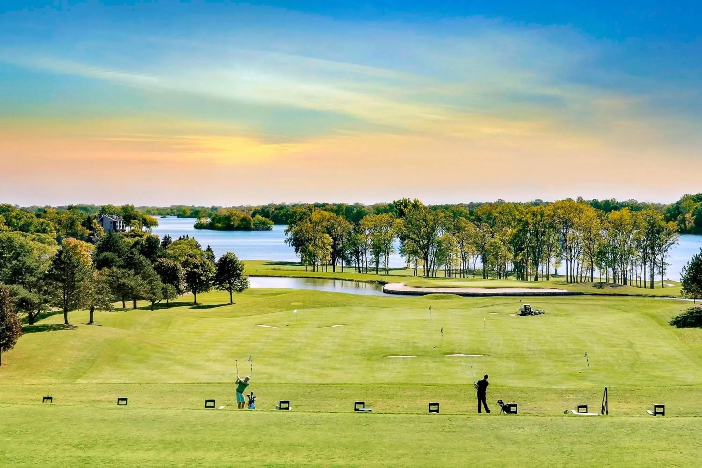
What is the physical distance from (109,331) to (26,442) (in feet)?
87.5

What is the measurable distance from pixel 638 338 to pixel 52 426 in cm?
4052

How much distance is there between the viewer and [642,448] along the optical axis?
60.5ft

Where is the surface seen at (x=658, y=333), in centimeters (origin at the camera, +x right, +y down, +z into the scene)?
(2449, 792, 4641)

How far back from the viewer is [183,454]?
58.6 feet

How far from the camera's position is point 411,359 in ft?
127

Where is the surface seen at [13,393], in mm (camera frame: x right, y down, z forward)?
(-16395, 7779, 28375)

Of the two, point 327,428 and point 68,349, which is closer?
point 327,428

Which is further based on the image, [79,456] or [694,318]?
[694,318]

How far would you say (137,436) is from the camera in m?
19.7

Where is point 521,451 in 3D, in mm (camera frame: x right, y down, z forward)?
(5354, 6829, 18297)

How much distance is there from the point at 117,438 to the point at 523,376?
23249mm

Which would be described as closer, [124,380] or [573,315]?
[124,380]

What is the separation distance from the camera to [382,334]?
152ft

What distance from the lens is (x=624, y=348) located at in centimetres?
4122

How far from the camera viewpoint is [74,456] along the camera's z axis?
57.9ft

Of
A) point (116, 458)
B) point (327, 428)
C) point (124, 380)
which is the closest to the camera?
point (116, 458)

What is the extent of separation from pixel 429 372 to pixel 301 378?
25.2ft

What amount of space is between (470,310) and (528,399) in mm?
39245

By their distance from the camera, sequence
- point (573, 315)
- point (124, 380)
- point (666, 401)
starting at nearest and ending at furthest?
point (666, 401), point (124, 380), point (573, 315)

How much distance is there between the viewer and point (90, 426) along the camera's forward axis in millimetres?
20688

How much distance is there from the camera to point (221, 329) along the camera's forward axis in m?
50.8

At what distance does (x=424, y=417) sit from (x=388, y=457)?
5.12 metres
